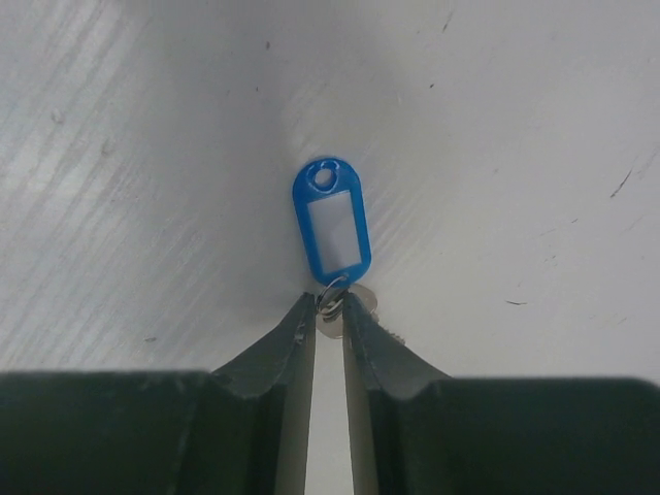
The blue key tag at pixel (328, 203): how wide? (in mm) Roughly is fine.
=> 23 mm
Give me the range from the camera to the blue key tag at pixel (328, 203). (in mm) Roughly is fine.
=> 132 mm
